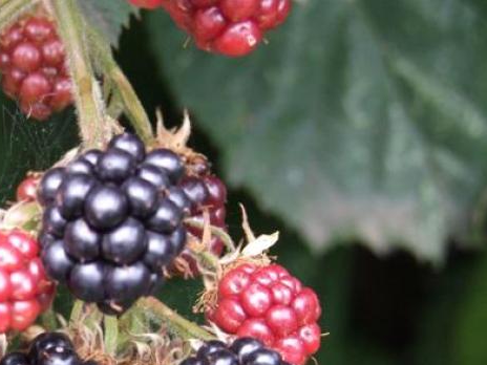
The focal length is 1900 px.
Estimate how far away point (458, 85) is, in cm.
34.3
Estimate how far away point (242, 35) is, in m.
0.247
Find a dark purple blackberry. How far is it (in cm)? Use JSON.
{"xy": [113, 221], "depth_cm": 21.8}
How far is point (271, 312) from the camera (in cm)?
24.0
